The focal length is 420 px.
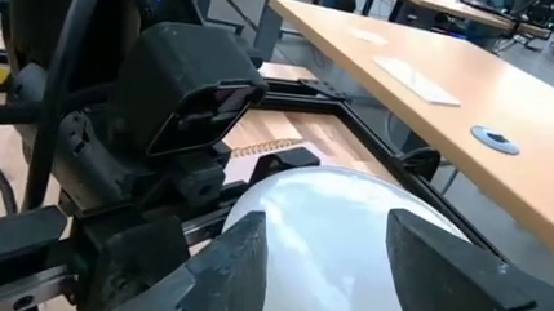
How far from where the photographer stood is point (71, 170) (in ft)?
0.550

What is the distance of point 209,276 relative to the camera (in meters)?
0.069

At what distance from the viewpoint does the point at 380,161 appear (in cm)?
55.9

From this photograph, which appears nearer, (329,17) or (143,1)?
(143,1)

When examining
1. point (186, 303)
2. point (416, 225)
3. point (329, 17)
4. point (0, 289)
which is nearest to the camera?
point (186, 303)

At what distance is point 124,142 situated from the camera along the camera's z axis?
0.165 m

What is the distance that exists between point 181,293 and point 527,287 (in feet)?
0.179

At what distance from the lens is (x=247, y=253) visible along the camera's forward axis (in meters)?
0.081

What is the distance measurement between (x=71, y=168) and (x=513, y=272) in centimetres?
15.8

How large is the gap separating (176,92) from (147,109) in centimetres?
1.5

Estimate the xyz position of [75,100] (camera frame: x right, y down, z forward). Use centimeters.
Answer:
(-8.0, -2.2, 16.7)

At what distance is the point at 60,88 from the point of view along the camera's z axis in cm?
14.4

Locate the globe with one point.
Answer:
(318, 236)

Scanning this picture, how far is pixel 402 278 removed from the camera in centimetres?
9.3

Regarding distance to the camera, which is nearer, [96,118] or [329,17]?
[96,118]

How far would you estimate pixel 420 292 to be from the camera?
0.272ft

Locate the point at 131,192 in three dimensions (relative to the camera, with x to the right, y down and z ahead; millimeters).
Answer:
(-57, 15, 165)

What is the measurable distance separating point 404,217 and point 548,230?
0.440 meters
